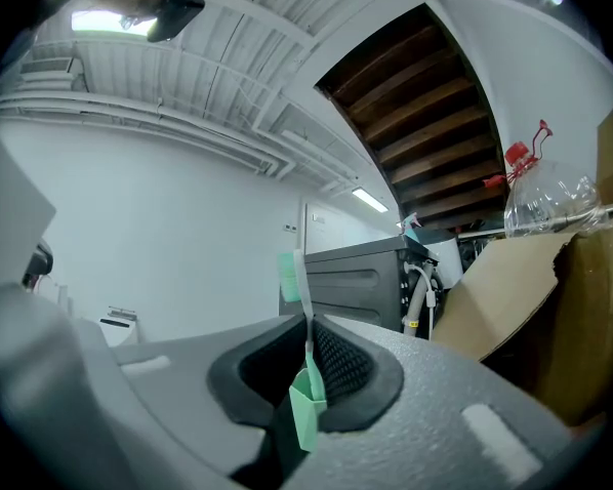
* **point (425, 143)/point (391, 274) closer to camera:** point (391, 274)
* **point (206, 137) range from camera:** 4.4 feet
* **point (384, 210) distance from lens:** 9.8 feet
* **Euclidean point (168, 240)–point (206, 137):** 3.9 feet
* **depth reading for point (428, 246):** 2.6 feet
